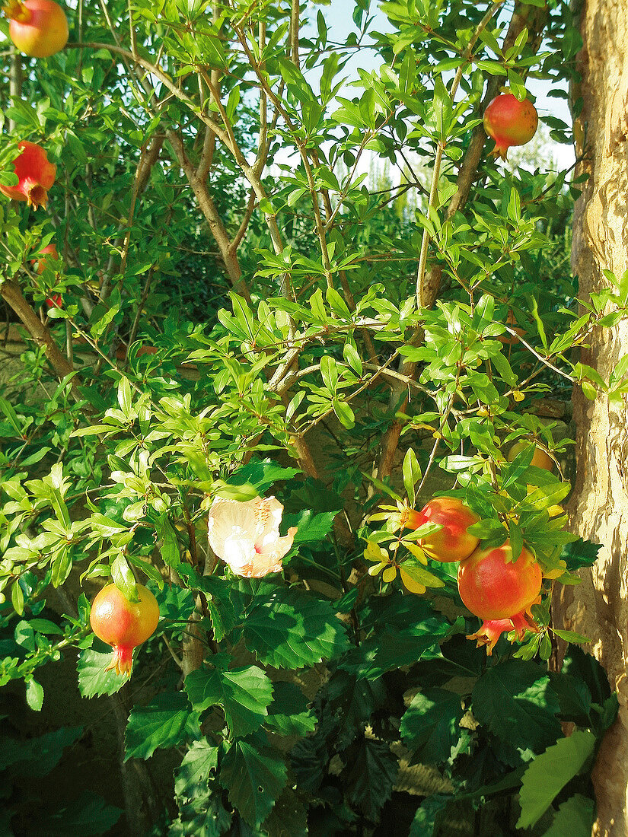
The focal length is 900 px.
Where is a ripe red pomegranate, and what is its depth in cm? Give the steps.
Position in the image: (500, 591)
Edge pixels: (489, 654), (505, 541)
Apparent size = sqrt((505 - 489)^2 + (654 - 541)^2) = 114 px
True size: about 9.5 cm
Distance from the camera = focal length * true size / apparent size = 900 * 9.5 / 114 = 75.0 cm
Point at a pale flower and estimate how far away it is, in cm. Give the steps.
Position in the image: (249, 535)
Edge pixels: (212, 502), (281, 564)
Apparent size = sqrt((281 - 212)^2 + (564 - 502)^2) = 93 px
True size: about 8.0 cm
Distance from the camera = focal length * true size / apparent size = 900 * 8.0 / 93 = 77.4 cm
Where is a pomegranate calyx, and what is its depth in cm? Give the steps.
Position in the image: (503, 628)
Edge pixels: (467, 638), (533, 620)
Apparent size = sqrt((533 - 467)^2 + (638 - 620)^2) = 68 px
True size: about 6.5 cm
Distance from the camera = focal length * true size / apparent size = 900 * 6.5 / 68 = 86.0 cm
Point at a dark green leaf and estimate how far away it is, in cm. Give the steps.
Position in the image: (292, 628)
Edge pixels: (244, 620), (346, 641)
Apparent size = sqrt((346 - 244)^2 + (641 - 620)^2) = 104 px
True size: about 10.4 cm
Distance from the camera = focal length * true size / apparent size = 900 * 10.4 / 104 = 90.0 cm
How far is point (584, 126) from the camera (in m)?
1.061
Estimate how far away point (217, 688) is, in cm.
88.2
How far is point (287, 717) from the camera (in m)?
0.927
